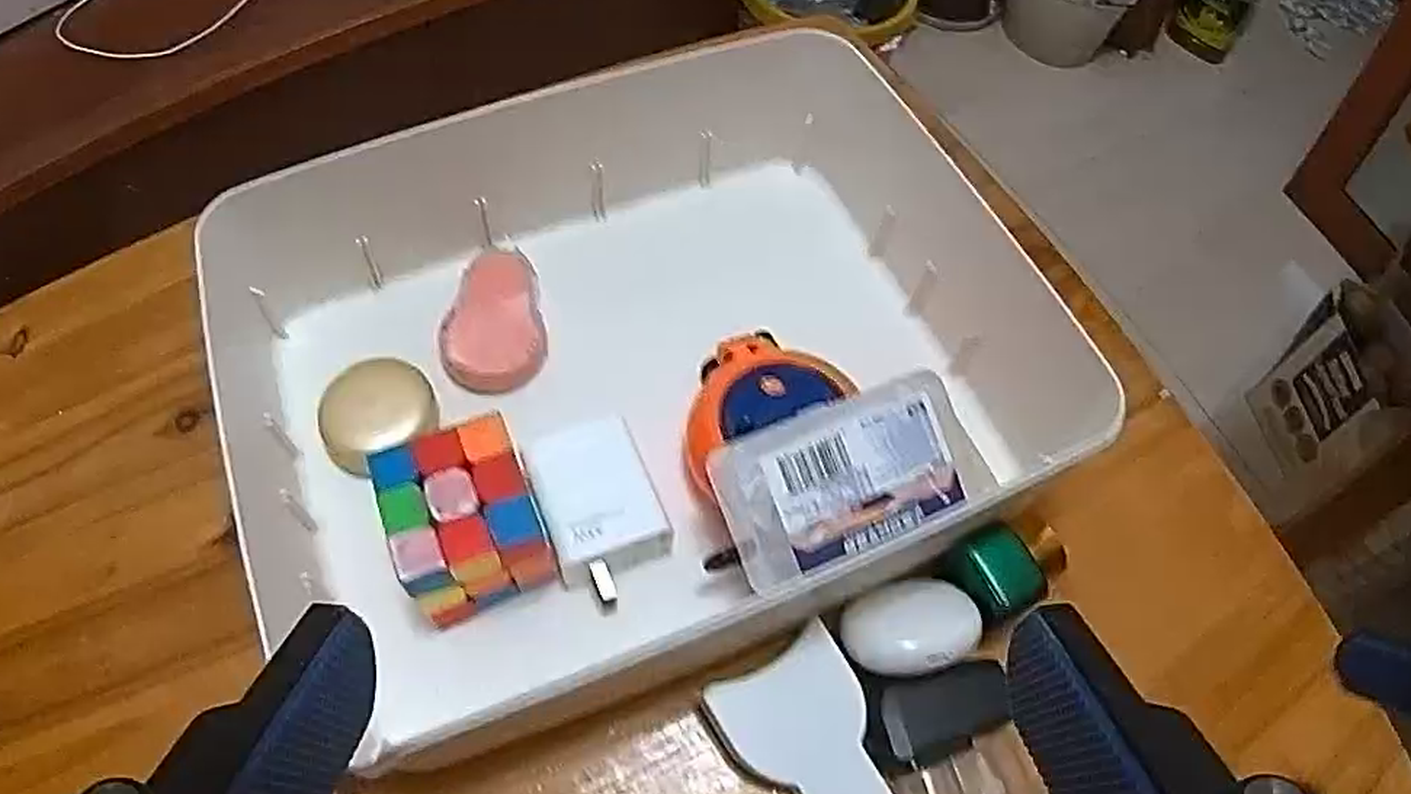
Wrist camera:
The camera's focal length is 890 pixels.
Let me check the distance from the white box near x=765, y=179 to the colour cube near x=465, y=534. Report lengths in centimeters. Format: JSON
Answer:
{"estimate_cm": 25.9}
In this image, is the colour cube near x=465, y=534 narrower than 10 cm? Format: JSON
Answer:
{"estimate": true}
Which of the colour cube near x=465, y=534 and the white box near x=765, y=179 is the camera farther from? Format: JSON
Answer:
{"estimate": "white box"}
